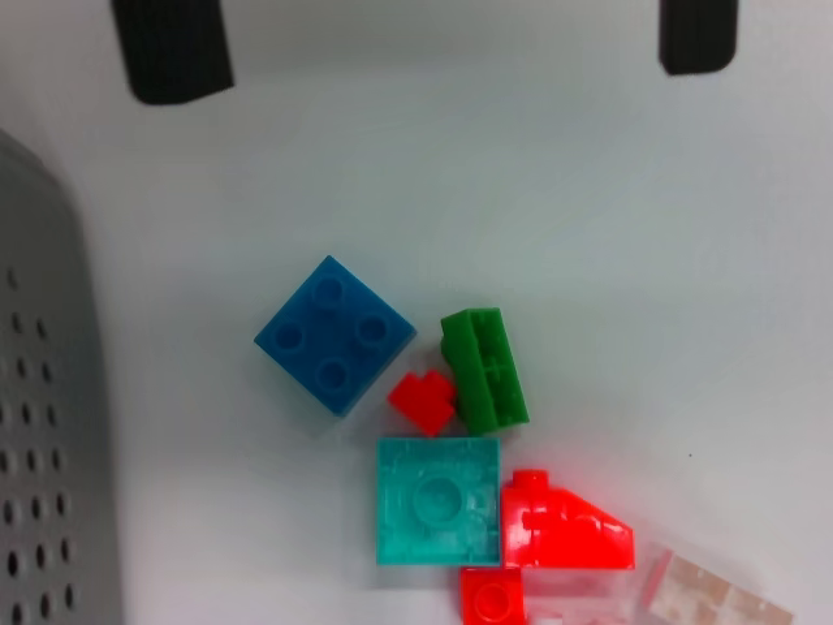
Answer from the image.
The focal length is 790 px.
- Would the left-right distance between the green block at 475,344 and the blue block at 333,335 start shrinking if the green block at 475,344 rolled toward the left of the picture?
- yes
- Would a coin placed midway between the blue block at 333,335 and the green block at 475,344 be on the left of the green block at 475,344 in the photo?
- yes
